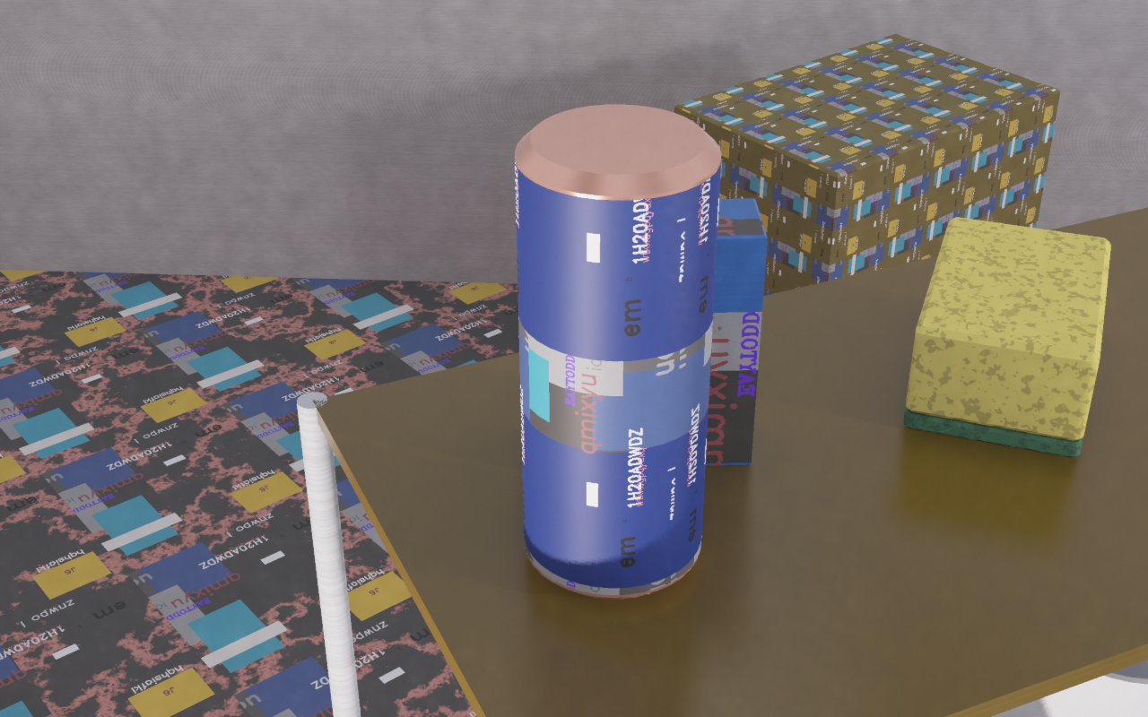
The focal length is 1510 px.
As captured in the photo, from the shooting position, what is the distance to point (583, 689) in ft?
1.33

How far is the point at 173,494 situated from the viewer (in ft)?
8.98

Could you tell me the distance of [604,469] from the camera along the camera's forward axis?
408mm

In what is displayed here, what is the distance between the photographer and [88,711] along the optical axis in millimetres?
2274

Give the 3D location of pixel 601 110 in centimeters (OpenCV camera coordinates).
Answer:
(0.7, -6.6, 40.2)

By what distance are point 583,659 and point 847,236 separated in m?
1.88

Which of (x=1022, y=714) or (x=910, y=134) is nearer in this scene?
(x=1022, y=714)

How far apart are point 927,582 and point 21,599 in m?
2.31

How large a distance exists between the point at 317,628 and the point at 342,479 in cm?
40.7

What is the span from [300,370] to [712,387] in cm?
269.0

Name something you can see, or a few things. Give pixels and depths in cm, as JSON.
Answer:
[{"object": "can", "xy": [615, 343], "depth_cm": 38.7}]

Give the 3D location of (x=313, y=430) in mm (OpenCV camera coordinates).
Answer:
(-91, 25, 528)

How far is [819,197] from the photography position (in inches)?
86.82

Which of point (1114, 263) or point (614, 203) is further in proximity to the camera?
point (1114, 263)

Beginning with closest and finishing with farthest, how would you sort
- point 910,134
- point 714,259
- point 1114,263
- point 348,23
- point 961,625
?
point 714,259 < point 961,625 < point 1114,263 < point 910,134 < point 348,23

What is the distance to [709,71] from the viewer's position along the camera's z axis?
3.12m

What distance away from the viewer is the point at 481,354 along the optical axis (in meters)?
3.15

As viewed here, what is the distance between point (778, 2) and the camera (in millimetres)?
3036
